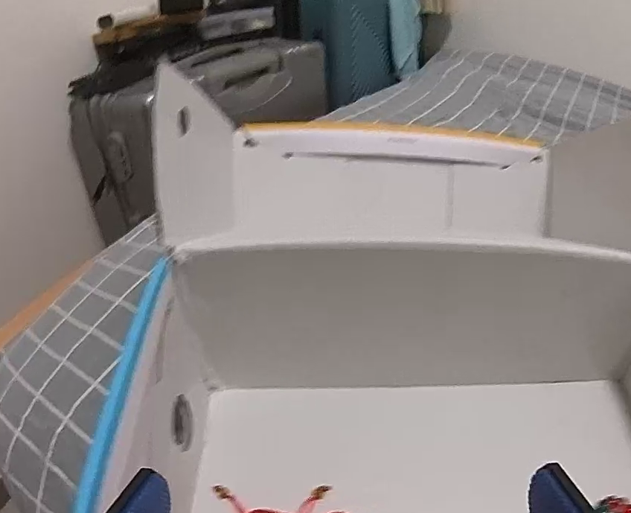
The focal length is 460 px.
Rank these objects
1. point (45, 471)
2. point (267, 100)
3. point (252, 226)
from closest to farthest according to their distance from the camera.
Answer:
point (45, 471), point (252, 226), point (267, 100)

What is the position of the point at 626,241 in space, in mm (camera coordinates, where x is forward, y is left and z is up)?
(313, -252, 25)

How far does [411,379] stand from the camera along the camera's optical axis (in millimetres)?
306

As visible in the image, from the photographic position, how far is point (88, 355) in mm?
336

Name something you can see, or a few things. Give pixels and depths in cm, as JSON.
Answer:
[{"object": "white cardboard box", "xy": [425, 286], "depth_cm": 26.2}, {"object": "box lid", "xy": [389, 181], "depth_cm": 46.9}]

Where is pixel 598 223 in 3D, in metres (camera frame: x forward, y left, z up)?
(0.362, -0.255, 0.042)

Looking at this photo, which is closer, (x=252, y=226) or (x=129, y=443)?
(x=129, y=443)

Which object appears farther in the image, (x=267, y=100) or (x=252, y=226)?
(x=267, y=100)

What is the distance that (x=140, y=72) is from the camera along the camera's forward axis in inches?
26.40

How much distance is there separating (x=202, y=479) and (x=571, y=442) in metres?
0.25

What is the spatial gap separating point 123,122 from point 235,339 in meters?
0.49

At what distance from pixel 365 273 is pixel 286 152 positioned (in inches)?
9.79

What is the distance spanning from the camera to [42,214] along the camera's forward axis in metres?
0.74

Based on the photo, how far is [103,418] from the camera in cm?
16.1

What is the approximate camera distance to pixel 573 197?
1.354 feet

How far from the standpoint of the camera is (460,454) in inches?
10.37

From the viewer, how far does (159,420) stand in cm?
21.0

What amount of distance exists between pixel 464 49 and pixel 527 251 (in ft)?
3.78
